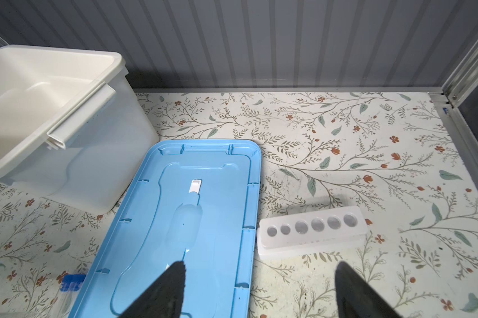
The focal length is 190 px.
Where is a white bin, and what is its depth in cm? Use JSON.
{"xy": [77, 133], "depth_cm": 24.3}
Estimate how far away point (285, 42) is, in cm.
43.4
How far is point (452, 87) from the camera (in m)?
0.441
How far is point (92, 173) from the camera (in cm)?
30.2
